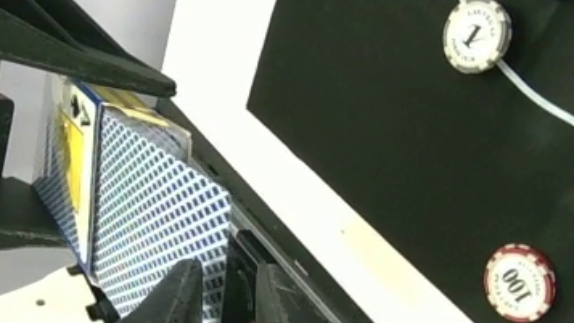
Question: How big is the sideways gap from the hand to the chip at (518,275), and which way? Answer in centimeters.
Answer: For the fingers to line up with the chip at (518,275), the hand should shift 15.2 cm right.

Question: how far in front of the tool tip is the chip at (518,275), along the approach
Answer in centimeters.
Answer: Depth-wise, along the approach, the chip at (518,275) lies in front of the fingers by 10.3 cm.

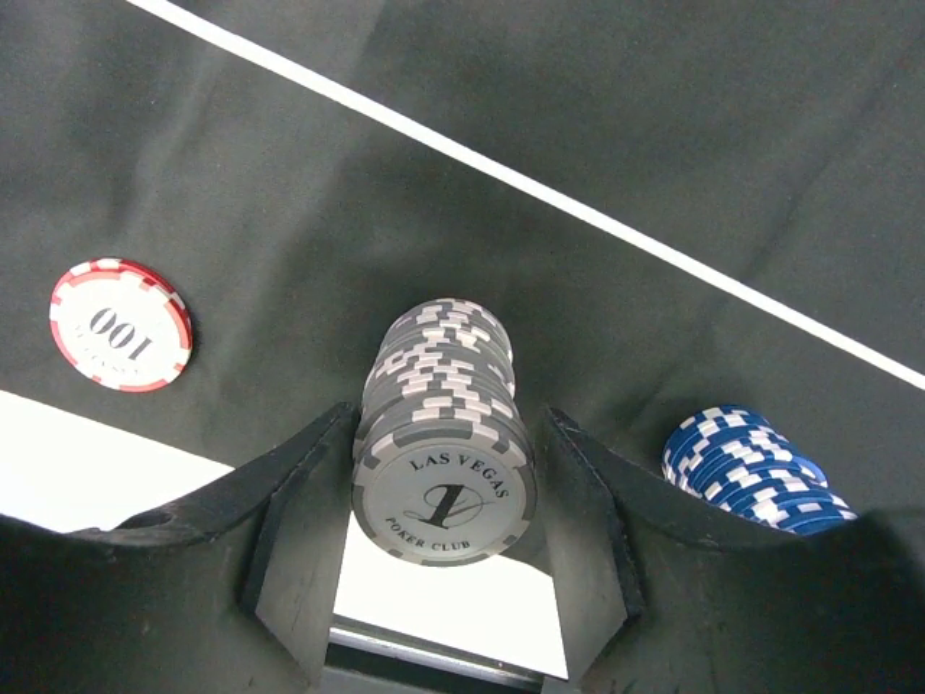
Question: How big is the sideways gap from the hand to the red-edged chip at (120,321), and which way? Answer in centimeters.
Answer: For the fingers to line up with the red-edged chip at (120,321), the hand should shift 9.7 cm left.

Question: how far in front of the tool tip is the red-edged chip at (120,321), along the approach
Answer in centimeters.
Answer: Depth-wise, along the approach, the red-edged chip at (120,321) lies in front of the fingers by 3.1 cm.

